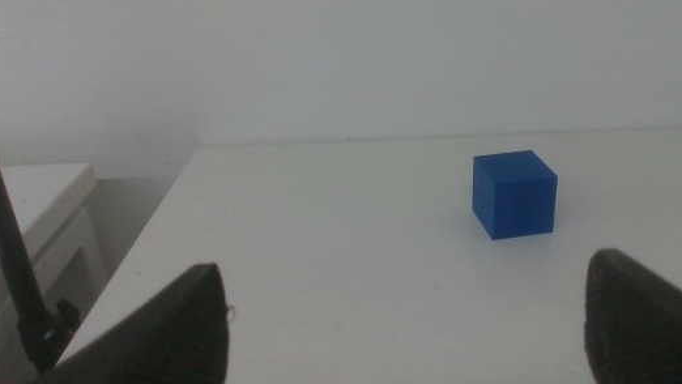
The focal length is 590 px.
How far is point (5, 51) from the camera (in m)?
0.601
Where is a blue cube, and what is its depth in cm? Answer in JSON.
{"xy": [515, 193], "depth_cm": 44.9}
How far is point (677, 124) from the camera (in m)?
0.650
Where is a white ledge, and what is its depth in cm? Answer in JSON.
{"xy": [33, 196], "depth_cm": 55.9}
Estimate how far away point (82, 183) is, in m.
0.611
